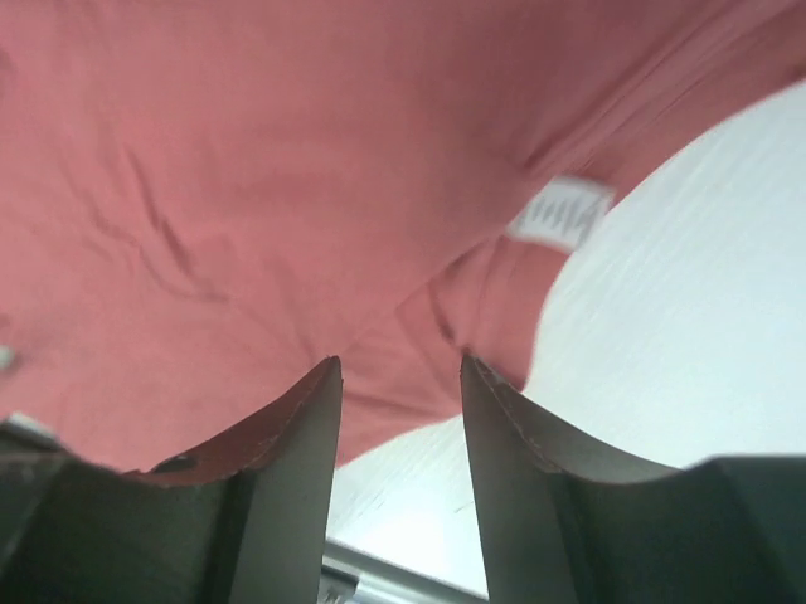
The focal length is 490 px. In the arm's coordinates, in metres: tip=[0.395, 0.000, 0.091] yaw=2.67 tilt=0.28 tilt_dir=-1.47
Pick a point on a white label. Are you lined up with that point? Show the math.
White label: at (561, 210)
Where the gripper would land: (427, 250)
Error right in the image ≈ 0.051 m
Error up in the image ≈ 0.021 m
Image right, in the arm's axes = (cos(yaw), sin(yaw)) = (cos(2.67), sin(2.67)) = (-0.891, 0.454)
Image up, in the arm's axes = (-sin(yaw), cos(yaw)) = (-0.454, -0.891)
Move = error right × image right + error up × image up = 0.051 × (-0.891, 0.454) + 0.021 × (-0.454, -0.891) = (-0.055, 0.004) m
New position = tip + move = (0.395, 0.000) + (-0.055, 0.004) = (0.340, 0.004) m
Length of the move = √((-0.055)² + 0.004²) = 0.055 m
Lined up (within 0.02 m)? 0.055 ≥ 0.02, so no
